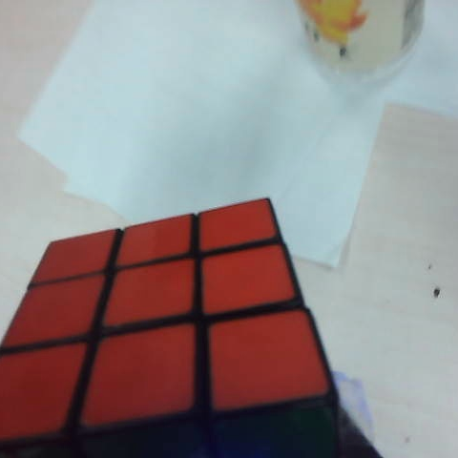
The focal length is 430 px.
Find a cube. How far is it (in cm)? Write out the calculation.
Pixel: (161, 339)
Opposite edges: (9, 328), (315, 328)
Span in pixels = 315 - 9 = 306 px
Physical span ≈ 5.8 cm
Depth = focal length * physical span / span in pixels = 430 * 5.8 / 306 = 8.2 cm
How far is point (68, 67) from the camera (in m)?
0.34
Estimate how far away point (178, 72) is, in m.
0.31
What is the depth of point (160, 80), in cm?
31.2
